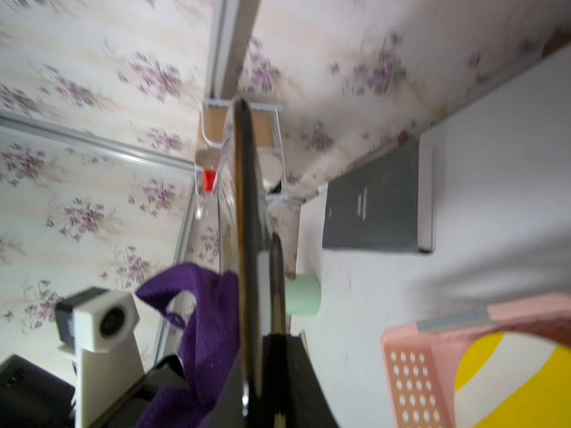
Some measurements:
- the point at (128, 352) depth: 17.6 centimetres
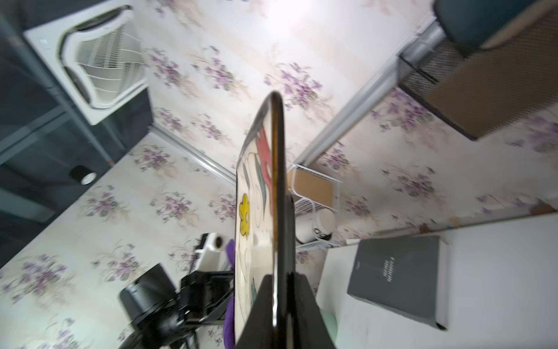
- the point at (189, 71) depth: 55.2 centimetres
